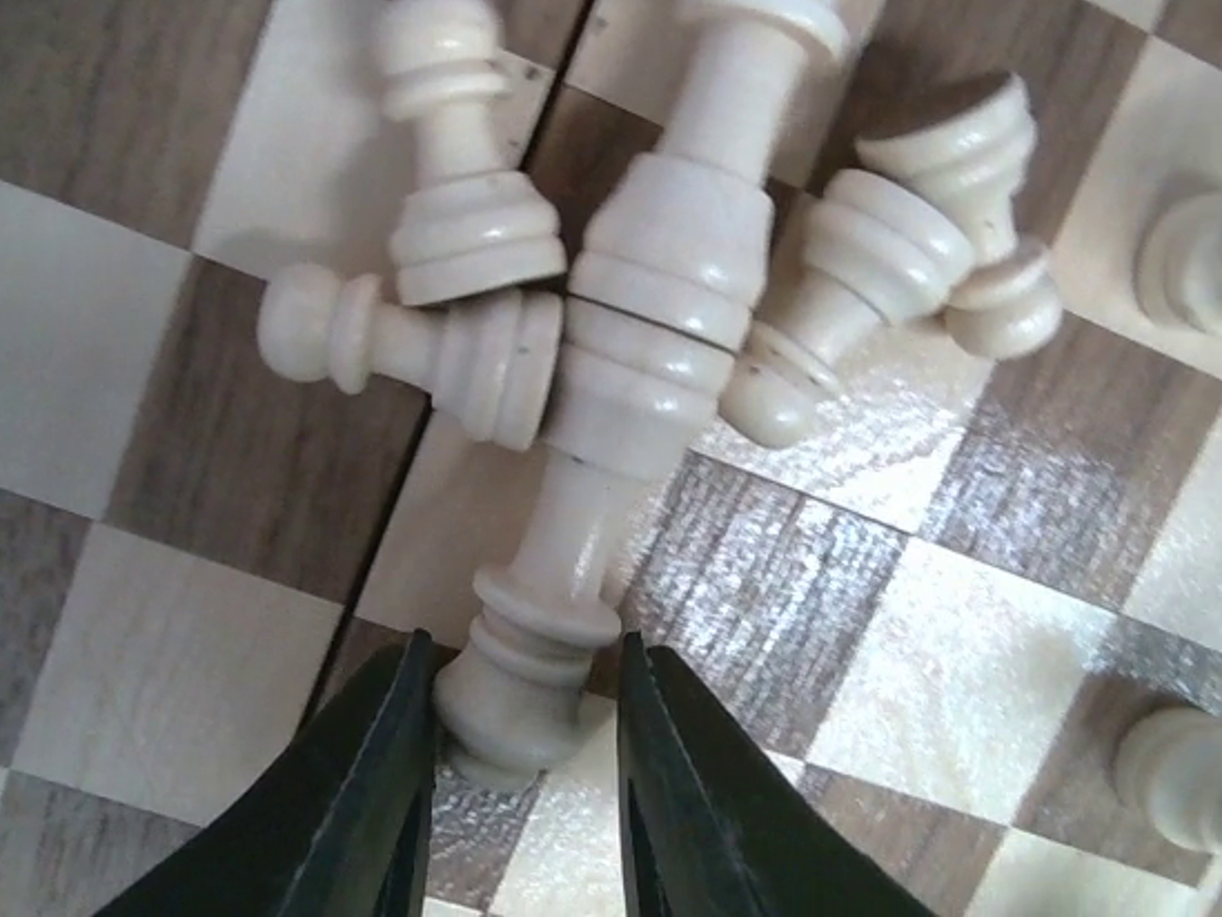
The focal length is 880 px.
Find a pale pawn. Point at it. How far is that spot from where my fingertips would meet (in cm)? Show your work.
Where the fingertips would meet: at (530, 689), depth ≈ 9.6 cm
Pale pawn: at (484, 355), depth ≈ 7.8 cm
Forward = object depth - fingertip depth = 7.8 - 9.6 = -1.8 cm
Right of the fingertips ≈ -0.4 cm
Down from the fingertips ≈ -3.6 cm
Total distance = √(forward² + right² + down²) = √((-1.8)² + (-0.4)² + (-3.6)²) = 4.0 cm
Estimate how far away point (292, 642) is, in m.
0.10
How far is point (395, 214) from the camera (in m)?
0.09
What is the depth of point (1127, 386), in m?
0.10
